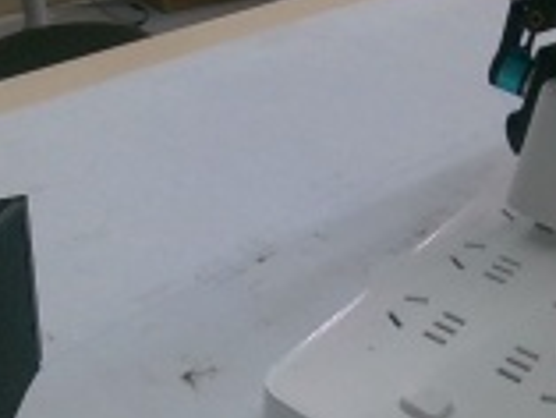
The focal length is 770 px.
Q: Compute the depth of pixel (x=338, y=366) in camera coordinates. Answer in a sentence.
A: Relative to the camera, pixel (x=338, y=366) sits at a depth of 234mm.
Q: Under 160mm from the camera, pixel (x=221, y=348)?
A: No.
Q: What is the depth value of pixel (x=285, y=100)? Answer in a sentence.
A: Measured from the camera, pixel (x=285, y=100) is 470mm away.
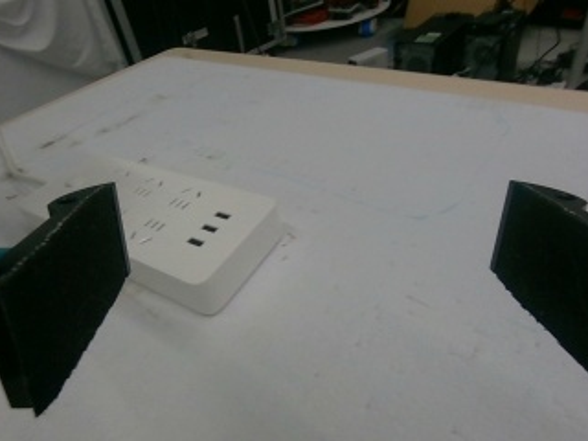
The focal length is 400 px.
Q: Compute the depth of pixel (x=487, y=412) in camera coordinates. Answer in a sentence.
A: Relative to the camera, pixel (x=487, y=412) sits at a depth of 182mm.
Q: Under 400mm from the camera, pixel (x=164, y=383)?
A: Yes.
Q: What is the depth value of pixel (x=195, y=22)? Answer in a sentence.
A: Measured from the camera, pixel (x=195, y=22) is 1961mm away.
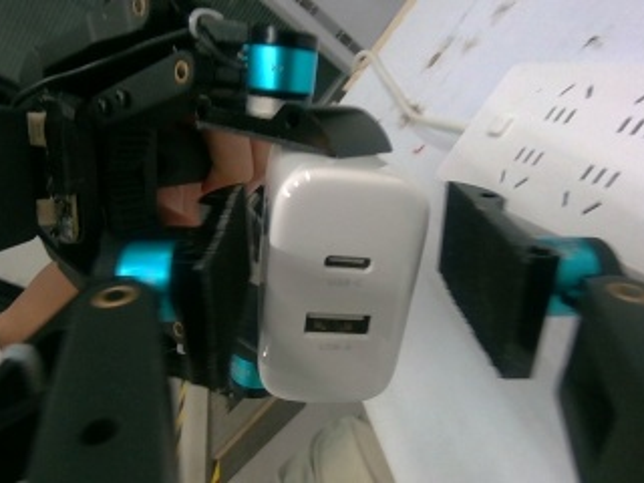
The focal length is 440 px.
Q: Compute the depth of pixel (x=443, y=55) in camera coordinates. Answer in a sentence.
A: Relative to the camera, pixel (x=443, y=55) sits at a depth of 410mm.
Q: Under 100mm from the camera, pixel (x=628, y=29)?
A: No.
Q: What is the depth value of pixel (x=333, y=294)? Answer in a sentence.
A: Measured from the camera, pixel (x=333, y=294) is 81mm away.
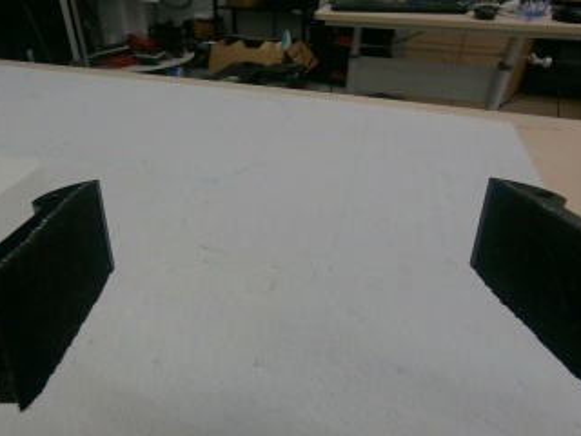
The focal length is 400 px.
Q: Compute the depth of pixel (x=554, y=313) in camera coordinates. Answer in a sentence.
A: Relative to the camera, pixel (x=554, y=313) sits at a depth of 78mm.
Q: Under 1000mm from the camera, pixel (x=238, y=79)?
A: No.
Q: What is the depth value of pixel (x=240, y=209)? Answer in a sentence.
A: Measured from the camera, pixel (x=240, y=209) is 235mm away.
